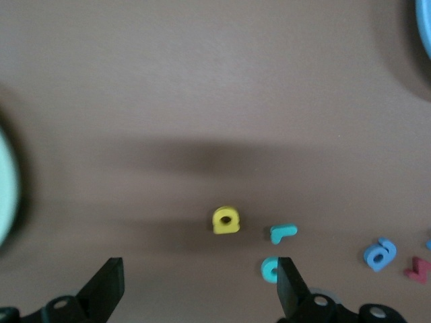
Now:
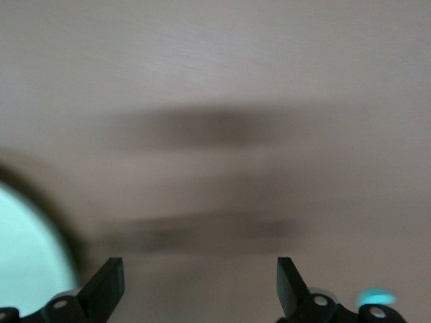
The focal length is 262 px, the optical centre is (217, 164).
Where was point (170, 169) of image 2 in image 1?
[114, 120]
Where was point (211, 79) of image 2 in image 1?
[160, 54]
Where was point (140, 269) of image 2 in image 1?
[72, 202]
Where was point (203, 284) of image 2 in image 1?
[124, 227]
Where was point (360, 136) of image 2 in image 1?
[269, 124]
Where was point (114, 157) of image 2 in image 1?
[70, 100]
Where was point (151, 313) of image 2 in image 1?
[74, 246]
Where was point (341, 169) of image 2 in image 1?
[251, 148]
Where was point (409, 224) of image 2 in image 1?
[301, 206]
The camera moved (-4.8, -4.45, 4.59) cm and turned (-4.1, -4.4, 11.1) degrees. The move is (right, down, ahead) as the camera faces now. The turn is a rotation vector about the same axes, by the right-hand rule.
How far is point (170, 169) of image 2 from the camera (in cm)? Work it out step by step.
Match in image 1: (114, 120)
Lens distortion: small
Corrected for the turn = (114, 120) rotated by (4.1, 4.4, -11.1) degrees = (127, 121)
Disparity in y = 121 - 169 = -48 px
Pixels from centre = 121 - 164 = -43 px
Depth = (focal length × move down - pixels from centre × move ahead) / disparity = (262 × (-4.45) - (-43) × 4.59) / (-48) = (-1165.9 - (-197.37)) / (-48) = -968.53 / (-48) = 20.2 cm
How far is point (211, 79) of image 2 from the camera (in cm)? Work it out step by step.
Match in image 1: (160, 54)
Lens distortion: small
Corrected for the turn = (160, 54) rotated by (4.1, 4.4, -11.1) degrees = (157, 45)
Disparity in x = 157 - 211 = -54 px
Pixels from centre = 157 - 217 = -60 px
Depth = (focal length × move right - pixels from centre × move ahead) / disparity = (262 × (-4.8) - (-60) × 4.59) / (-54) = (-1257.6 - (-275.4)) / (-54) = -982.2 / (-54) = 18.2 cm
